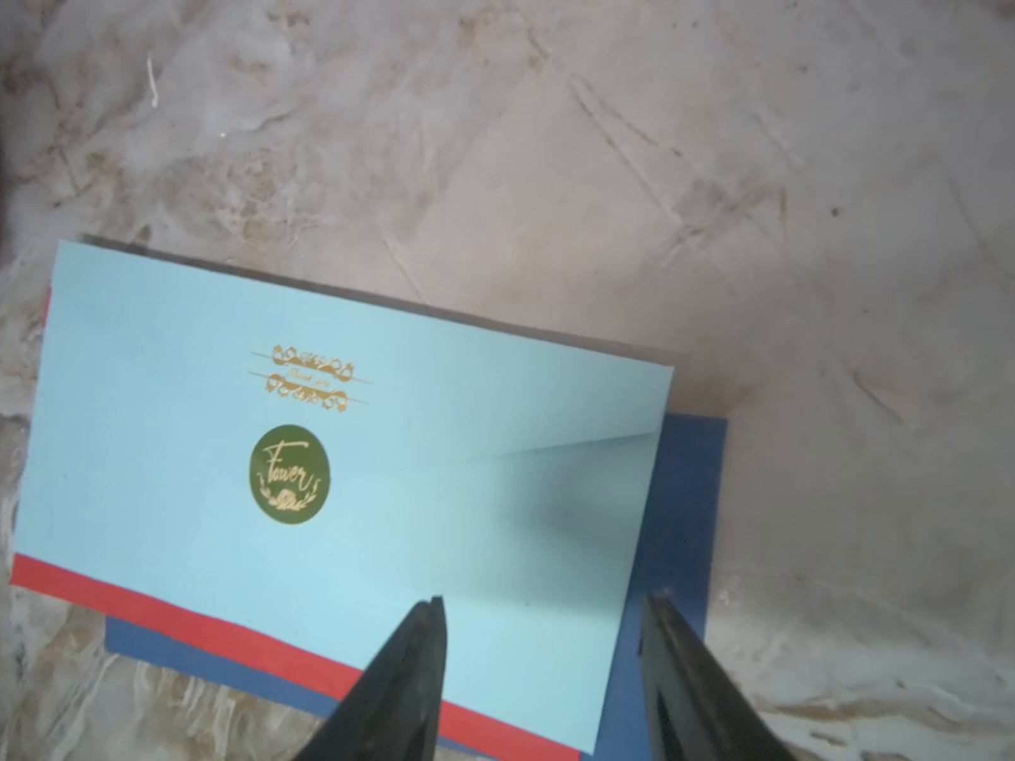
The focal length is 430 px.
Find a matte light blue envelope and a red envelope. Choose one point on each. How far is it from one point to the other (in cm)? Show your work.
Matte light blue envelope: at (403, 527), depth ≈ 13.5 cm
Red envelope: at (137, 602), depth ≈ 15.3 cm
Offset across the image ≈ 10.7 cm
Depth offset = 15.3 - 13.5 = 1.8 cm
Total distance = √(offset across the image² + depth offset²) = √(10.7² + 1.8²) = 10.9 cm
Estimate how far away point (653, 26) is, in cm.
11.7
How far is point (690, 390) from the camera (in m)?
0.119
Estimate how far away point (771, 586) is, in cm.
11.8
